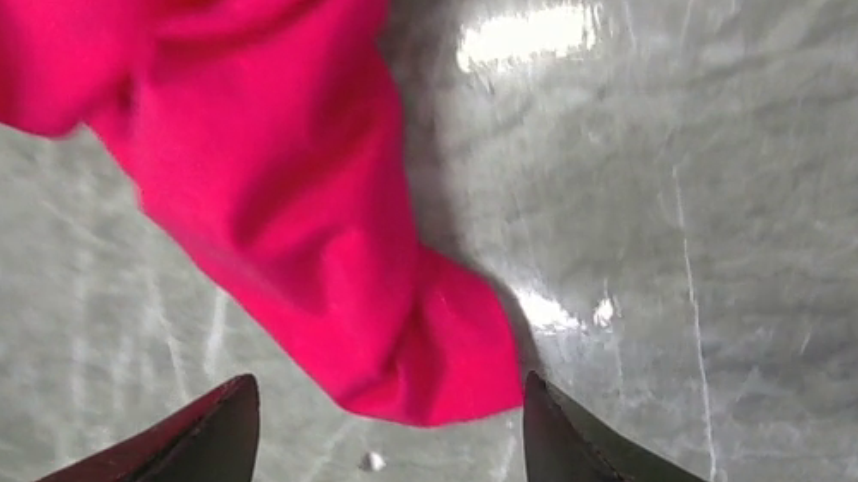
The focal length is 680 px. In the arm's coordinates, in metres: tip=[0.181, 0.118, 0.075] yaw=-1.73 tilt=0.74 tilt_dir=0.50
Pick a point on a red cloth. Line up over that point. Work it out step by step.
Red cloth: at (201, 30)
Going straight down, the gripper lands at: (500, 314)
Offset right in the picture ≈ -0.071 m
Offset up in the picture ≈ 0.079 m
Picture right, in the arm's axes = (cos(yaw), sin(yaw)) = (cos(-1.73), sin(-1.73)) = (-0.159, -0.987)
Picture up, in the arm's axes = (-sin(yaw), cos(yaw)) = (0.987, -0.159)
Move = offset right * picture right + offset up * picture up = -0.071 * (-0.159, -0.987) + 0.079 * (0.987, -0.159) = (0.089, 0.058) m
Target = tip + move = (0.181, 0.118) + (0.089, 0.058) = (0.270, 0.176) m
Length of the move = sqrt(0.089^2 + 0.058^2) = 0.106 m
Lined up to begin with (within 0.02 m)? 0.106 >= 0.02, so no
